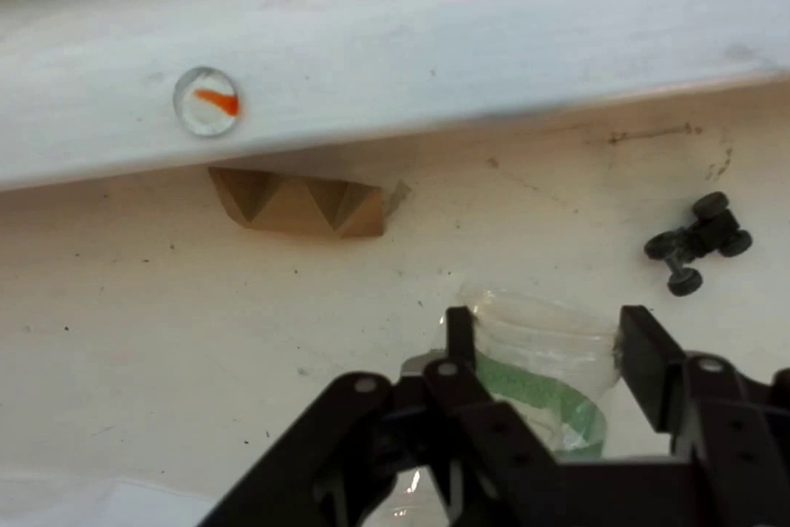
How wide must the gripper open to fit around the brown notched block?
A) 2 cm B) 1 cm
Answer:
A
Work out how far the brown notched block is from the camera's viewpoint.
A) 41 cm B) 20 cm
Answer:
B
How long does the brown notched block measure from end to end?
A) 6 cm B) 13 cm
Answer:
A
